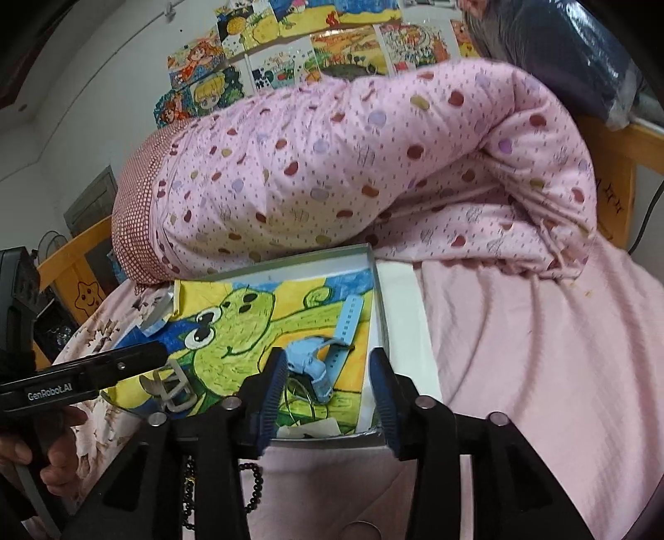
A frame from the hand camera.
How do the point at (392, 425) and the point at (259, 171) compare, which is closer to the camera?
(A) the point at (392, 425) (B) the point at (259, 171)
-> A
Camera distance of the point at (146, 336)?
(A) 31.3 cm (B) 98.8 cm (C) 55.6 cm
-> A
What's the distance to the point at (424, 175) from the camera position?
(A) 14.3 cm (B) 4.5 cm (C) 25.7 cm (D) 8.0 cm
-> C
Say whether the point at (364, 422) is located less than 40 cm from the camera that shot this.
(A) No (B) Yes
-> B
